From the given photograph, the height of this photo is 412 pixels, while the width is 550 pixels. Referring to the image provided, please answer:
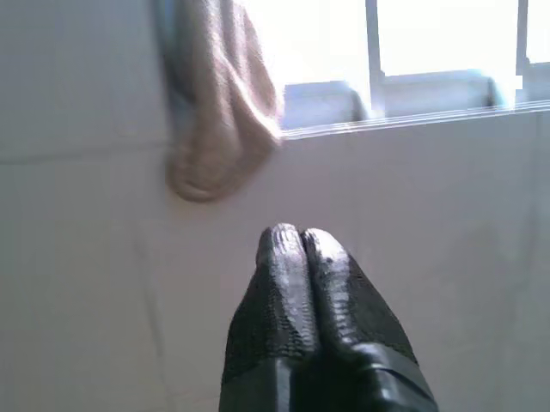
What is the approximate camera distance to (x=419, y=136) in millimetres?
311

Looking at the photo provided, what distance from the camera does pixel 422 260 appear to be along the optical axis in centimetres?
34.1

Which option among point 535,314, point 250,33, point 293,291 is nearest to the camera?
point 293,291

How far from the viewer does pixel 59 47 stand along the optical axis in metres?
0.27

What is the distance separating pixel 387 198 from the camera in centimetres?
32.1

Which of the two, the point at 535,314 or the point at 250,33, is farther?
the point at 535,314

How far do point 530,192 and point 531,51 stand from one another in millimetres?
173

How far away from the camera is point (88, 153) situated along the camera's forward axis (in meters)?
0.29

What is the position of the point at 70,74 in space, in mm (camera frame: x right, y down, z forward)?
(-162, -104, 272)

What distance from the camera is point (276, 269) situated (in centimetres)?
7.1

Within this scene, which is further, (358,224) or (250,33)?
(358,224)

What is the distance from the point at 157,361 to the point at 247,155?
22.3 cm

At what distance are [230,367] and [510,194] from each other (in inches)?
14.27

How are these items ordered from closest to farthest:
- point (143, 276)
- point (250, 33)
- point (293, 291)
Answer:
1. point (293, 291)
2. point (250, 33)
3. point (143, 276)

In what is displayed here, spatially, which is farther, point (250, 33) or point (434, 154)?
point (434, 154)

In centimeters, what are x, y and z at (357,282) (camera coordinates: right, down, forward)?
(1.6, 1.6, 7.0)

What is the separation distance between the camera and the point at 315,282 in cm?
6.9

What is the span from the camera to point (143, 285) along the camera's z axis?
319 millimetres

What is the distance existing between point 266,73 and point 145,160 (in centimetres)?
12.2

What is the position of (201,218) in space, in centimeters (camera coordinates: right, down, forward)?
(-6.6, 1.1, 30.4)

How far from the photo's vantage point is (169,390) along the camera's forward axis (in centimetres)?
34.9

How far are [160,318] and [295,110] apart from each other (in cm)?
24.6
